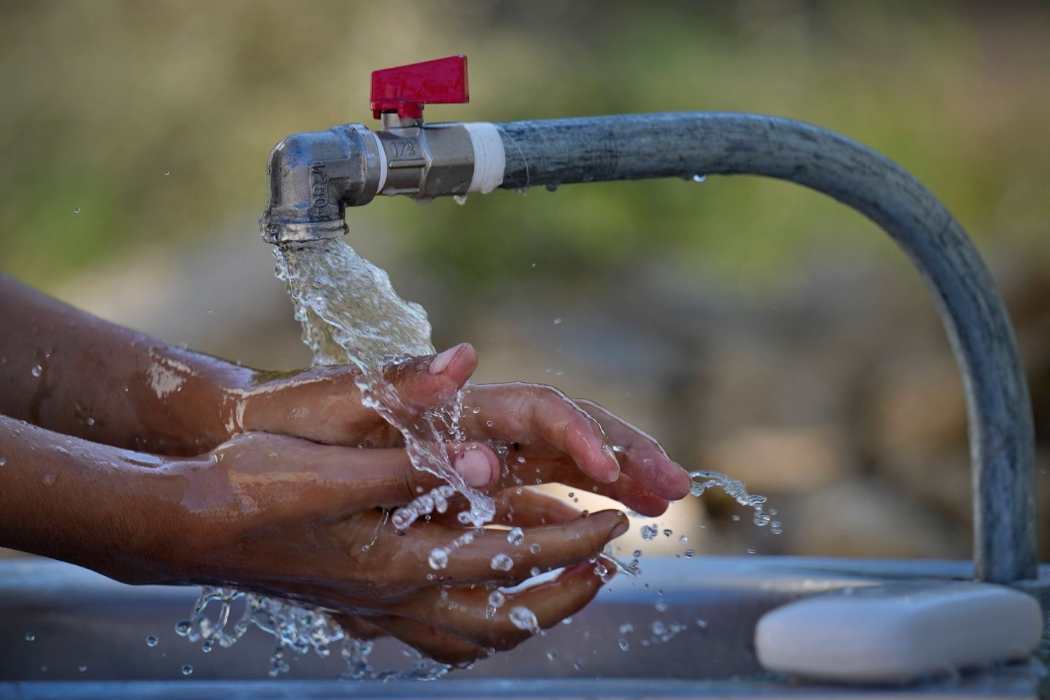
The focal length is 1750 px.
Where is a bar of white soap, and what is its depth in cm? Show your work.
Pixel: (897, 632)
Edges: (755, 642), (1040, 619)
Size in pixels = √((1040 − 755)² + (642 − 619)²) = 286 px
True size ≈ 9.3 cm
Distance = focal length × true size / size in pixels = 1750 × 9.3 / 286 = 56.9 cm
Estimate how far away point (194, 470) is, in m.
0.55
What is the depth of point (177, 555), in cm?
54.5
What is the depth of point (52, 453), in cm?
54.6
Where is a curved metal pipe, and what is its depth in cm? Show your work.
Pixel: (890, 213)
Edges: (534, 121), (1033, 440)
Size in pixels = √((1033 − 534)² + (440 − 121)²) = 592 px
True size ≈ 20.7 cm
Distance = focal length × true size / size in pixels = 1750 × 20.7 / 592 = 61.2 cm
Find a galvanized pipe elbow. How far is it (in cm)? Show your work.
Pixel: (319, 181)
Edges: (262, 235), (374, 133)
Size in pixels = √((374 − 262)² + (235 − 133)²) = 151 px
True size ≈ 4.6 cm
Distance = focal length × true size / size in pixels = 1750 × 4.6 / 151 = 53.3 cm
